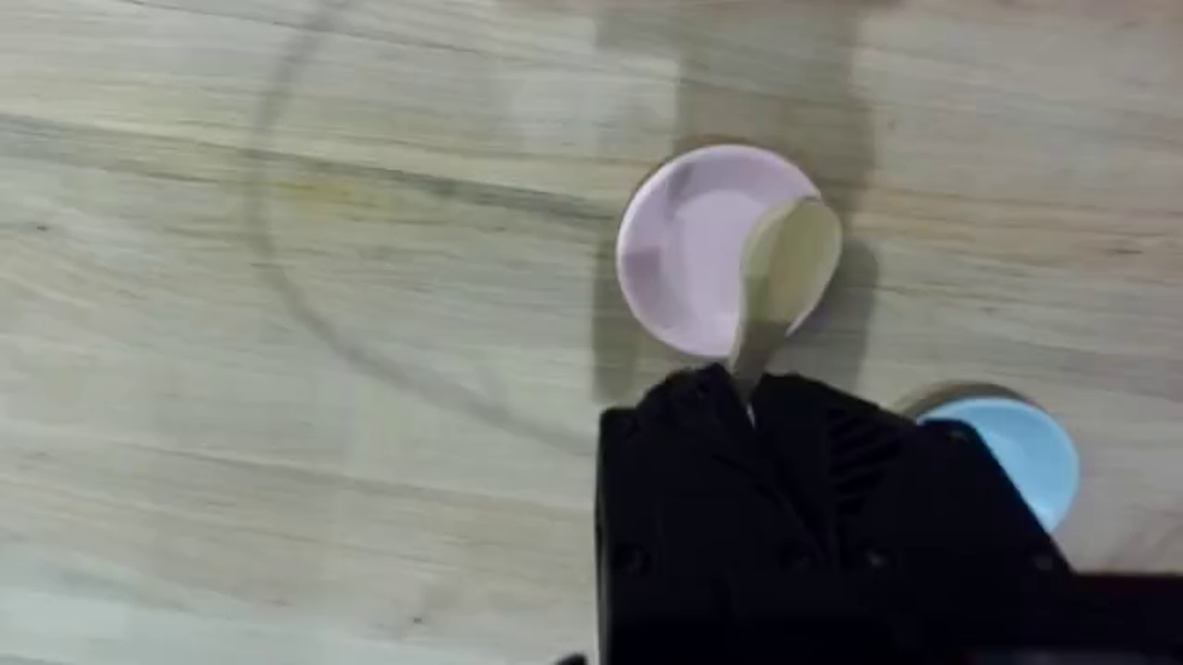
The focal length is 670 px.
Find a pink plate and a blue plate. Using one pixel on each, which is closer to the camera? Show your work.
Pink plate: pixel (695, 209), depth ~ 24.7 cm
Blue plate: pixel (1028, 442), depth ~ 27.2 cm
Compare the depths: 24.7 < 27.2
Answer: pink plate
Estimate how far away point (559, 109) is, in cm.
24.6
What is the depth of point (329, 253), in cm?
26.7
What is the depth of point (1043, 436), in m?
0.267
